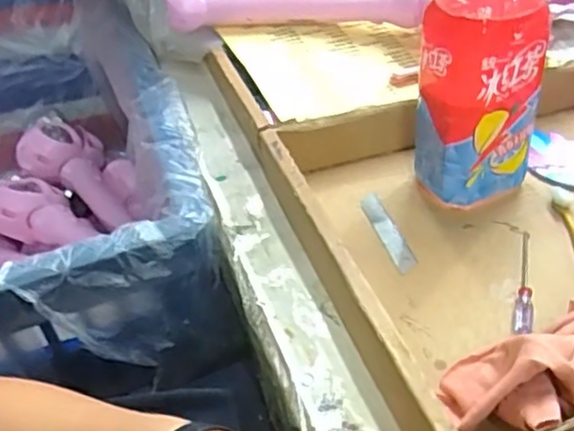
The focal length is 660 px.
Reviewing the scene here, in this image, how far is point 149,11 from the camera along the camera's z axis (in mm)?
736

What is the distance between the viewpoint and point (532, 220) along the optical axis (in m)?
0.525

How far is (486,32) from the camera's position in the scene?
17.56 inches

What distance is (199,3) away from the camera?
678 mm

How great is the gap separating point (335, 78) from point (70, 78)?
53.7 cm

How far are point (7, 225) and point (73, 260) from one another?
0.436 metres

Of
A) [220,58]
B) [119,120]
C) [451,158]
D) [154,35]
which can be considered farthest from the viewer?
[119,120]

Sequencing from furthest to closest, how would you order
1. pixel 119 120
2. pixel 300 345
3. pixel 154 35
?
pixel 119 120 > pixel 154 35 > pixel 300 345

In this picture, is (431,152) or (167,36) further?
(167,36)

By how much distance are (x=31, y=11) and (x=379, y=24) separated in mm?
518

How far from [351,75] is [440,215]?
0.180 metres

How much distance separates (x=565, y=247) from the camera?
491 mm

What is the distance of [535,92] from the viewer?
0.491m

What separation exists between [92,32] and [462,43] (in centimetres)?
50.5

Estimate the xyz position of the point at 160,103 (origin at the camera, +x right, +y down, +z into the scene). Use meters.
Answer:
(-0.117, -0.106, 0.664)

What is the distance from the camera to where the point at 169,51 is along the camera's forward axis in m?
0.731

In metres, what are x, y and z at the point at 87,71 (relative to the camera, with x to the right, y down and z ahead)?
(-0.280, -0.208, 1.019)

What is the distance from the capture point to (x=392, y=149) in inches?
24.10

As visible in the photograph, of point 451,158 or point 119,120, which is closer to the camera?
point 451,158

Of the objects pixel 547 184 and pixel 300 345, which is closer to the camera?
pixel 300 345

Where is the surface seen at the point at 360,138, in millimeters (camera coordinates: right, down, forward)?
(69, -69, 598)

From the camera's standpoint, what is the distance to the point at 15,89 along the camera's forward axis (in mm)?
1023

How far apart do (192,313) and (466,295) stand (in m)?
0.248
